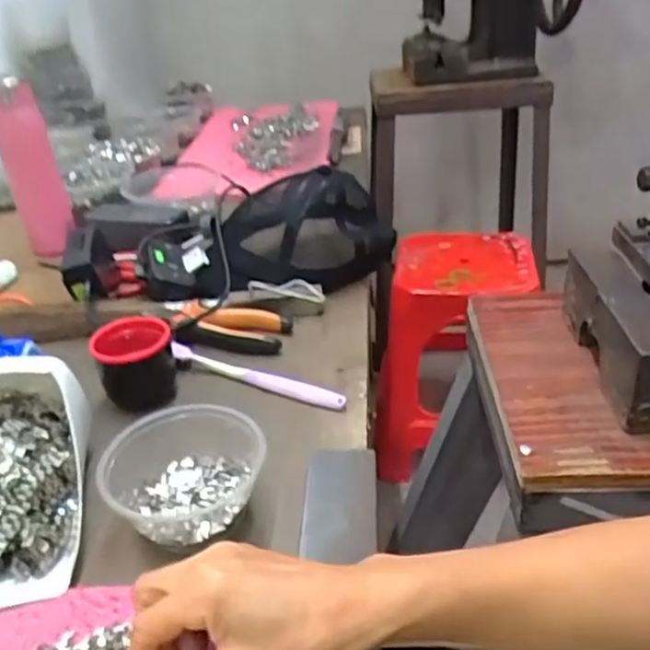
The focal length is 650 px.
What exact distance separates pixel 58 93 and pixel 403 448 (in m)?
0.974

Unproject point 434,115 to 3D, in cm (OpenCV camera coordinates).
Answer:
(25.2, -48.5, 151.4)

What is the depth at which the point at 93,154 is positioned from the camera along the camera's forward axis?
1.012 metres

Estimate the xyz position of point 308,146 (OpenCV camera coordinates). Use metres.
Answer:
(-0.030, -0.335, 1.232)

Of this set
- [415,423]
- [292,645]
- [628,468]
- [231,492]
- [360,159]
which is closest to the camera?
[292,645]

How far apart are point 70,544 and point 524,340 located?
0.471m

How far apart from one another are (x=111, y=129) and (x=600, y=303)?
3.323ft

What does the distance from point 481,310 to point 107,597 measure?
1.633 feet

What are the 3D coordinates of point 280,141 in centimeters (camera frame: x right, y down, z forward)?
(-7.9, -32.7, 116.5)

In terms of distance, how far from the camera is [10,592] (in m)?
0.393

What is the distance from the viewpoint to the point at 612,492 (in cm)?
51.8

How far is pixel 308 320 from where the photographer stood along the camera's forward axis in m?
0.660

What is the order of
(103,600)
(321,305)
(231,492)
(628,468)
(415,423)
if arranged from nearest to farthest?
(103,600), (231,492), (628,468), (321,305), (415,423)

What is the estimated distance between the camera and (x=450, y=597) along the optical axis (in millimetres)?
315

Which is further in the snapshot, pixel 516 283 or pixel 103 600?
pixel 516 283

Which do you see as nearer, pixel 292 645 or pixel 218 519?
pixel 292 645

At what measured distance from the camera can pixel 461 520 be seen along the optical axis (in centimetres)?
92.5

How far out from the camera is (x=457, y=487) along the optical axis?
902 mm

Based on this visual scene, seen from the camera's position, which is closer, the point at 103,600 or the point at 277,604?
the point at 277,604

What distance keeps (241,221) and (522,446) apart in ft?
1.315

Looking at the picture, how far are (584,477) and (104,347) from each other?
0.398 metres

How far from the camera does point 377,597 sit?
31.1 centimetres

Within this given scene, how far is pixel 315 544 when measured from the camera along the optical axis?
428 mm
